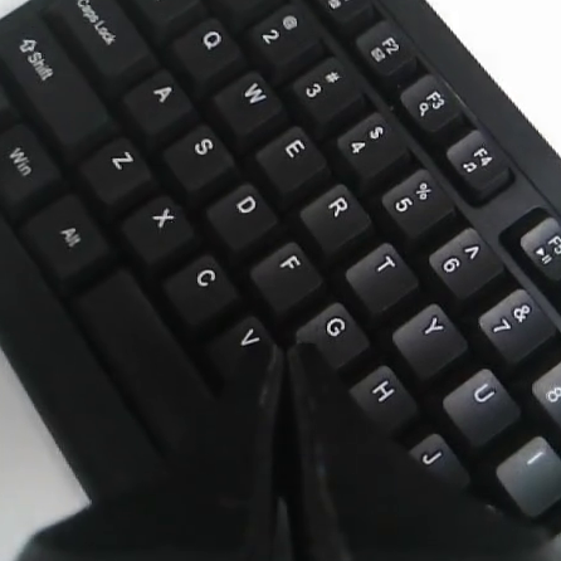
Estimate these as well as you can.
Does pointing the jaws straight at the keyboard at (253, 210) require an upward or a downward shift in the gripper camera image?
up
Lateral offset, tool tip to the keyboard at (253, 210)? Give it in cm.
left 0.7 centimeters
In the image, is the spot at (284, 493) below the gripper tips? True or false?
true
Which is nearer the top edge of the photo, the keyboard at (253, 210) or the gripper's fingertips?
the keyboard at (253, 210)
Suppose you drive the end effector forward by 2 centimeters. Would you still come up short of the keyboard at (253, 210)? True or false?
true
